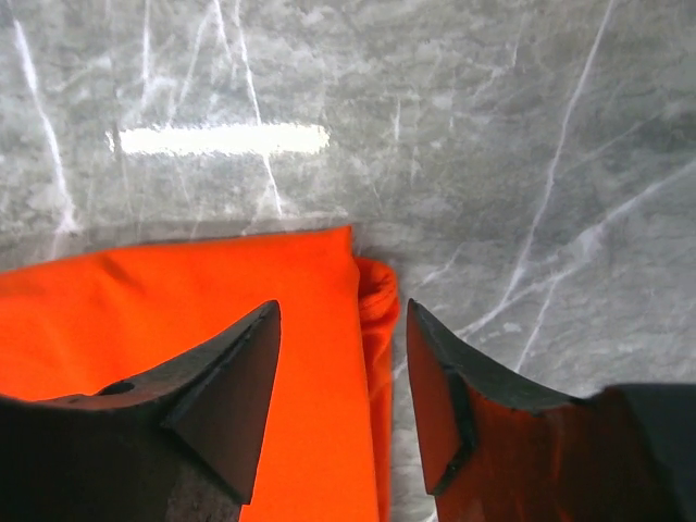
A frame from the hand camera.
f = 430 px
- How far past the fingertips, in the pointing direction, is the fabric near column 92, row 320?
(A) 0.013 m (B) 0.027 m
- B
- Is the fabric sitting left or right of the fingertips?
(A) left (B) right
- A
